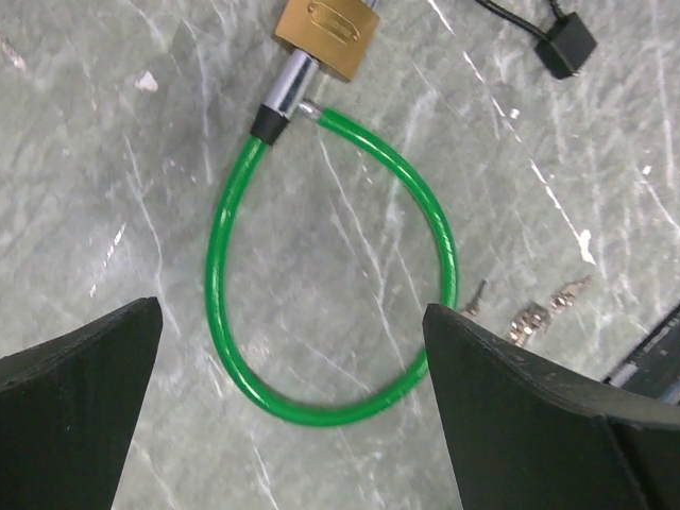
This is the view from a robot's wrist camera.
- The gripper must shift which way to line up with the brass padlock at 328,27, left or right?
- Right.
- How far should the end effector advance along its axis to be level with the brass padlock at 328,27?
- 20.3 cm.
